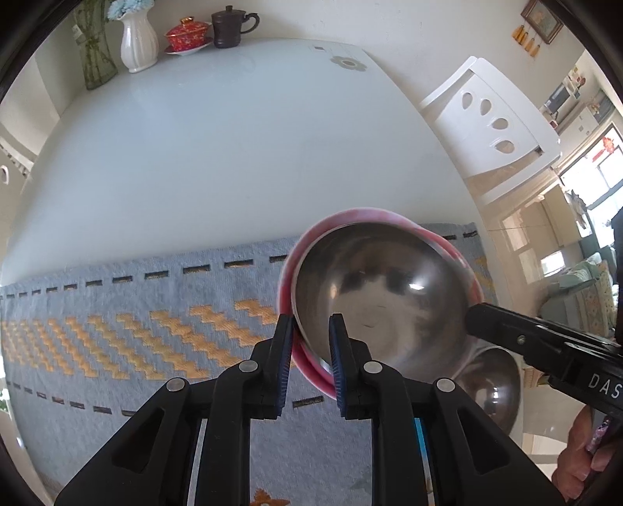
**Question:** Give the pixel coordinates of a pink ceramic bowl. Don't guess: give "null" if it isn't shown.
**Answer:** <286, 288>

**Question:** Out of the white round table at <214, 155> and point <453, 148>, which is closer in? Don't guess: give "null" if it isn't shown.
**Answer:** I'd say the white round table at <214, 155>.

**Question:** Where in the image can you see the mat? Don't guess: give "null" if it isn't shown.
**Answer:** <116, 311>

